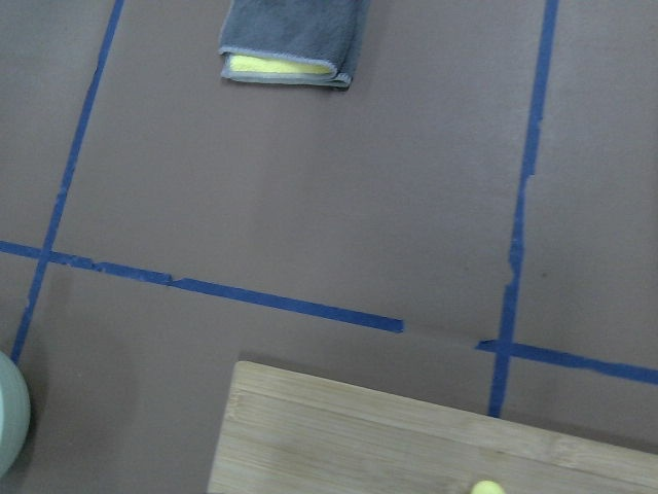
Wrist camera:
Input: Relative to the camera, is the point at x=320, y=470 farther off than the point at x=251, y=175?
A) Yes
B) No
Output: B)
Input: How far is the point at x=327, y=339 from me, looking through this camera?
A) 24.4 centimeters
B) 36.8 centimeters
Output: B)
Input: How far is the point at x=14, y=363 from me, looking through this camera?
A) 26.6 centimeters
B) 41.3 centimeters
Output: B)
